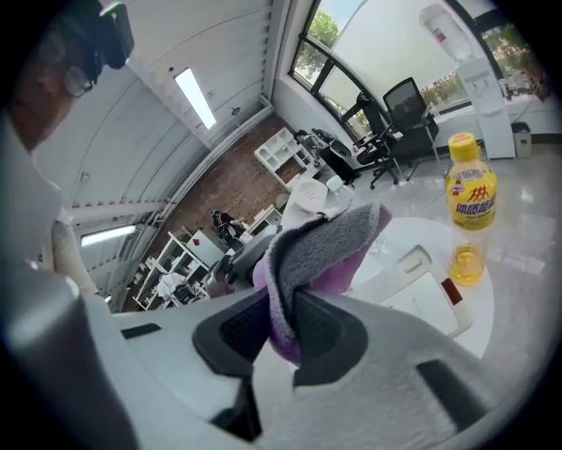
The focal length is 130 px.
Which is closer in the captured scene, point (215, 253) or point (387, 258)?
point (387, 258)

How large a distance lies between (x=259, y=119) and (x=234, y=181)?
175.7cm

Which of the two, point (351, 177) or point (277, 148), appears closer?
point (351, 177)

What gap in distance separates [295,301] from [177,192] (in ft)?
12.22

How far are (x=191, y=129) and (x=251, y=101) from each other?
1743 millimetres

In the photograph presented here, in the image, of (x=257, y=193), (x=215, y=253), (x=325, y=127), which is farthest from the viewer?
(x=257, y=193)

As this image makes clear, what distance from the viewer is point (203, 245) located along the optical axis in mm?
2766

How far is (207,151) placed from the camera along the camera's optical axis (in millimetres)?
3023

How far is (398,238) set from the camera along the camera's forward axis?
274 millimetres

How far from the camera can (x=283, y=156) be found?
3.10 metres

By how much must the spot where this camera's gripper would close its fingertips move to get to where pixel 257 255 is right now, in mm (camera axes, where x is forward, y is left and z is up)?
(52, 24, 12)

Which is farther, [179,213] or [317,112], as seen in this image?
[179,213]

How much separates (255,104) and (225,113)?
96.3cm

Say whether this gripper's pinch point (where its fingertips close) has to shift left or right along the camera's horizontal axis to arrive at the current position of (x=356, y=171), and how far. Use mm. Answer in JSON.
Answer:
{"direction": "right", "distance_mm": 1652}

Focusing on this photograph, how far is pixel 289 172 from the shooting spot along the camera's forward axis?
3360 millimetres

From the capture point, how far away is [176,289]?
1.76 m

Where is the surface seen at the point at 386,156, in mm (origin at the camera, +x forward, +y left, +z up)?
(1473, -1475, 932)

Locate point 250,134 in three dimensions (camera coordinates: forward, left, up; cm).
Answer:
(313.3, 85.2, 233.3)

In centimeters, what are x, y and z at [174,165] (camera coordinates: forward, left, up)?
(236.3, 243.7, 126.7)

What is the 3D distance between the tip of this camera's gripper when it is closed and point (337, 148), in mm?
2770

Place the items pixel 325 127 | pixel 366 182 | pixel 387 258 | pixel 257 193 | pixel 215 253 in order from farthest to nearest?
pixel 257 193 → pixel 215 253 → pixel 325 127 → pixel 366 182 → pixel 387 258

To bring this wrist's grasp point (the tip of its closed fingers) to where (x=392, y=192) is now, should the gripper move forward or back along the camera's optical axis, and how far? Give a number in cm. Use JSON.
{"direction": "forward", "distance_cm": 125.8}

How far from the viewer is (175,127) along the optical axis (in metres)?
1.60

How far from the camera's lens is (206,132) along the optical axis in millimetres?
2374

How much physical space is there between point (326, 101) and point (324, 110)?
196 mm

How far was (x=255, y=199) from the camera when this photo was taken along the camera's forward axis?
344.9 cm

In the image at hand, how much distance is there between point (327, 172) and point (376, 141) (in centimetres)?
186.9
